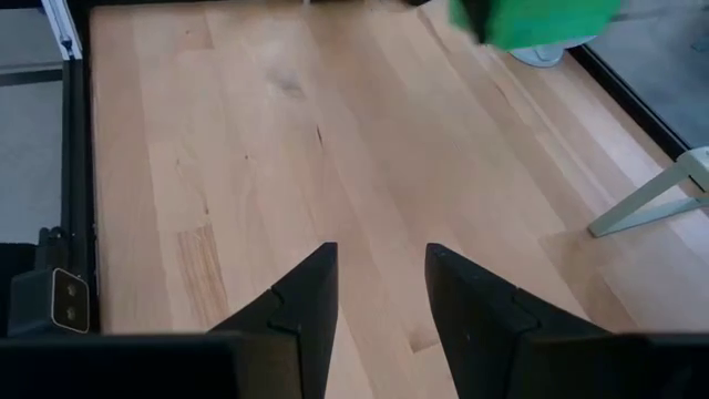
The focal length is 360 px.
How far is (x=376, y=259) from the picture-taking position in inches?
13.93

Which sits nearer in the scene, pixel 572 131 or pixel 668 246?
pixel 668 246

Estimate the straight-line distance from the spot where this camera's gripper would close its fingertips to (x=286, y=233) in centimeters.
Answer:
25.7

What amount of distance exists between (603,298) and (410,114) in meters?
0.300

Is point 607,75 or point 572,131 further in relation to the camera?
point 607,75

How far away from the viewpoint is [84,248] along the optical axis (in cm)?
31.2

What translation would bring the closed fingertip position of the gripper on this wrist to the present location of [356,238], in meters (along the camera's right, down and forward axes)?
(-0.007, 0.022, 0.254)

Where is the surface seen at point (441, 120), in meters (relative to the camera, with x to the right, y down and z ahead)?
(0.117, -0.102, 0.472)

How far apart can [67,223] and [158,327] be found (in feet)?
0.435

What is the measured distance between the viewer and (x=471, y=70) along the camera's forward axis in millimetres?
541

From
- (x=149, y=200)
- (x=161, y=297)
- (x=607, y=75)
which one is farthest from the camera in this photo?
(x=607, y=75)

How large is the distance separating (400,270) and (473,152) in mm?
194

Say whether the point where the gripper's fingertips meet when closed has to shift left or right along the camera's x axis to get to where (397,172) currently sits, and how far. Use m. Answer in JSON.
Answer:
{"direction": "right", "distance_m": 0.041}

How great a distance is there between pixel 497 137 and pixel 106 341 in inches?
19.59

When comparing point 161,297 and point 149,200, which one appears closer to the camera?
point 161,297

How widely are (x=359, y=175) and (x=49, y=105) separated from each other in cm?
35.2

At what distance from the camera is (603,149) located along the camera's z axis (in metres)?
0.495

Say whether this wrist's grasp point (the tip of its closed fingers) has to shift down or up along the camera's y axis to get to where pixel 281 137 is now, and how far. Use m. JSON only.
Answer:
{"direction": "up", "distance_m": 0.088}

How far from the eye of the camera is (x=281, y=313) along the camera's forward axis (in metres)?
0.063

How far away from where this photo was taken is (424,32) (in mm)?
572

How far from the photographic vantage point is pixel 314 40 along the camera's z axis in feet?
1.696

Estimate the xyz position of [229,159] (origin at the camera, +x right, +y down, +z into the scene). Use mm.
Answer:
(-133, -42, 388)

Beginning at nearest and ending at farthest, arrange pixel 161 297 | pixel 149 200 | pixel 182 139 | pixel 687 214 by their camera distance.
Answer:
pixel 161 297, pixel 149 200, pixel 182 139, pixel 687 214

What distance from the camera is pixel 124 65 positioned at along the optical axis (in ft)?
1.426

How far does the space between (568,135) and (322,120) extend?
1.129ft

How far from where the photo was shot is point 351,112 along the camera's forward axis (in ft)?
1.488

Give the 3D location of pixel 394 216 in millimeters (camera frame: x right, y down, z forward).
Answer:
(45, 20, 383)
